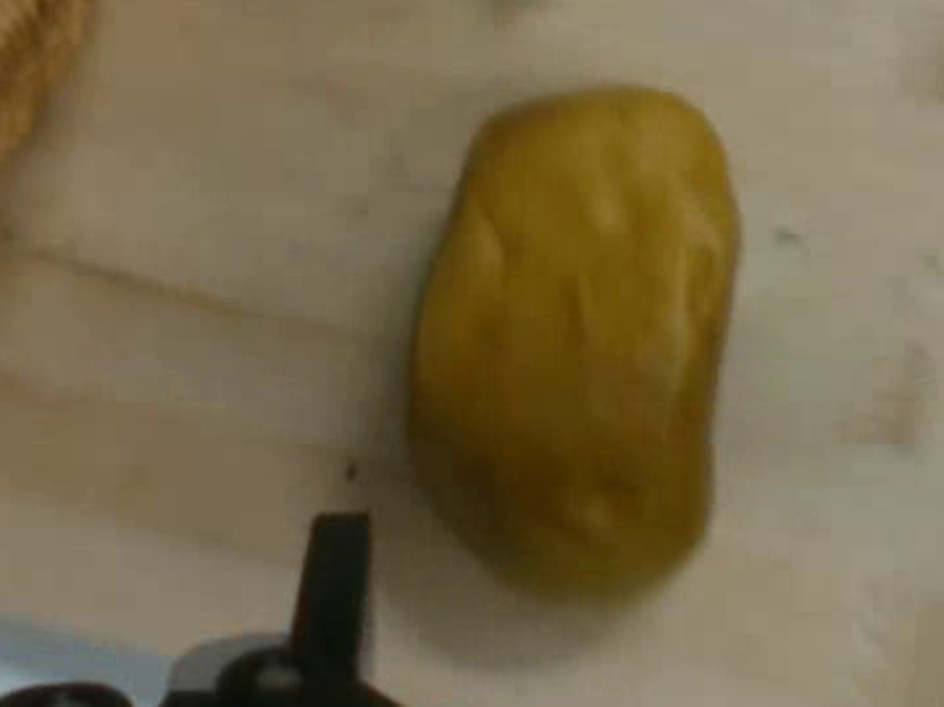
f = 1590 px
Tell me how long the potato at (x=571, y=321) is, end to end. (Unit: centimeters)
I'd guess 8.5 centimeters.
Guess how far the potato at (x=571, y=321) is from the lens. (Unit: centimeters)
About 25.9 centimeters from the camera.
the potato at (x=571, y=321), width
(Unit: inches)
2.0 inches wide.
